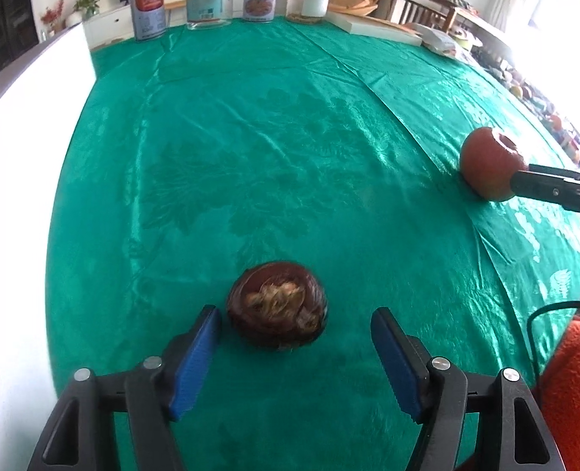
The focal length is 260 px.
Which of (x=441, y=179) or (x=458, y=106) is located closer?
(x=441, y=179)

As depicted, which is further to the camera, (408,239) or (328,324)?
(408,239)

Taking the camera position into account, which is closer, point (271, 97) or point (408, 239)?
point (408, 239)

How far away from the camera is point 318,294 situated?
0.376ft

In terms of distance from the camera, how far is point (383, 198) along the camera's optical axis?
175mm

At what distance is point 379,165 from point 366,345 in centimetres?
13.5

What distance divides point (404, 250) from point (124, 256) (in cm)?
17.2

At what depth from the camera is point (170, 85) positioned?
0.23 metres

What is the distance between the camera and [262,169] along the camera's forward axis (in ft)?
0.58

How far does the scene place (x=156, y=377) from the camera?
0.209 ft

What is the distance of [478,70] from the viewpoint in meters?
0.49

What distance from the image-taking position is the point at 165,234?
0.472 ft

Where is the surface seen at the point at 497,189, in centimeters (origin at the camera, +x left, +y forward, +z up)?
(-17.1, 16.4, 4.0)

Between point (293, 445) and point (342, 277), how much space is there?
0.306ft

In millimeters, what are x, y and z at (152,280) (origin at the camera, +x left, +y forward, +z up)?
(76, 129, -24)

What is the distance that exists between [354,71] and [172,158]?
259 millimetres

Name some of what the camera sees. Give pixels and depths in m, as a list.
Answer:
- dark brown fruit (278, 304): 0.109 m

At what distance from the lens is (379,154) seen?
0.656ft
